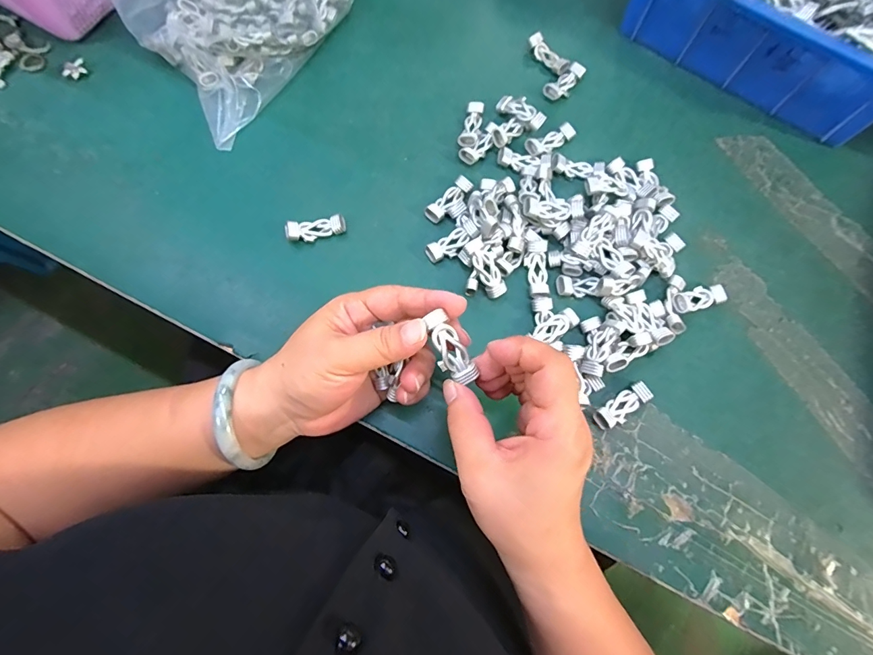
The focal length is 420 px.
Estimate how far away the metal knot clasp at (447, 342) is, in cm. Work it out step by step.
Edge pixels: (429, 312), (468, 384)
Real size ≈ 4.6 cm
Size in pixels = sqrt((468 - 429)^2 + (384 - 312)^2) = 82 px
Distance from the camera = focal length * real size / size in pixels = 420 * 4.6 / 82 = 23.6 cm
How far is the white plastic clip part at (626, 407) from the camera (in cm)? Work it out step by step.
Edge pixels: (597, 425), (648, 387)
Real size ≈ 4.5 cm
Size in pixels = sqrt((648 - 597)^2 + (425 - 387)^2) = 64 px
Distance from the camera = focal length * real size / size in pixels = 420 * 4.5 / 64 = 29.5 cm
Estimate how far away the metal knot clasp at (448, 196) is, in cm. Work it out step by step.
Edge pixels: (429, 219), (470, 181)
Real size ≈ 4.5 cm
Size in pixels = sqrt((470 - 429)^2 + (219 - 181)^2) = 56 px
Distance from the camera = focal length * real size / size in pixels = 420 * 4.5 / 56 = 33.8 cm
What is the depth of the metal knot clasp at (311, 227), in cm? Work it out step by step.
Edge pixels: (284, 233), (346, 224)
Real size ≈ 4.8 cm
Size in pixels = sqrt((346 - 284)^2 + (233 - 224)^2) = 63 px
Distance from the camera = focal length * real size / size in pixels = 420 * 4.8 / 63 = 32.0 cm
